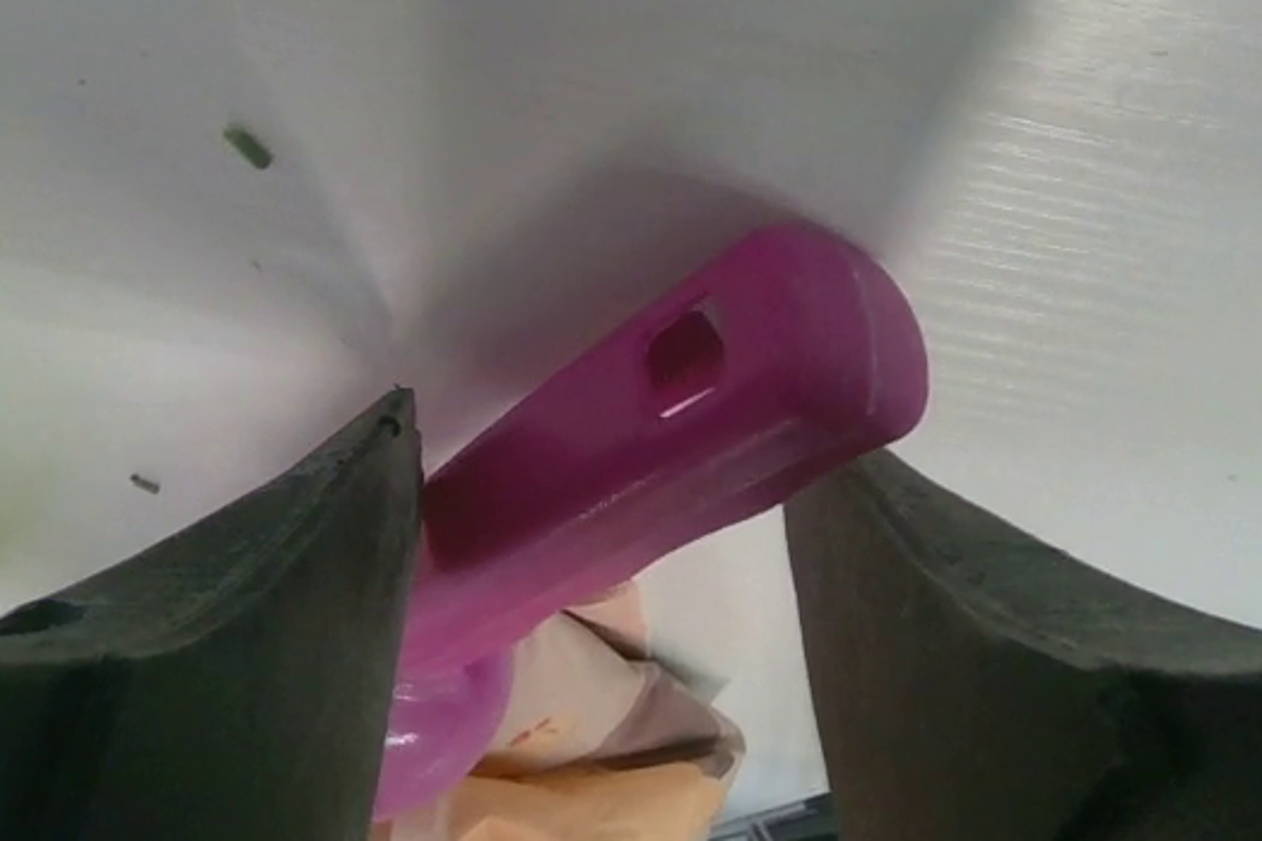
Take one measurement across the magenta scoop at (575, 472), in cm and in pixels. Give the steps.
Real span ≈ 2.6 cm
Endpoints: (520, 401), (647, 565)
Span in the image = √((647 - 520)² + (565 - 401)²) = 207 px
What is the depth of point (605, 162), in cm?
10.9
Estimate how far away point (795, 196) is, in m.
0.11
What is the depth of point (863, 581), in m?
0.10
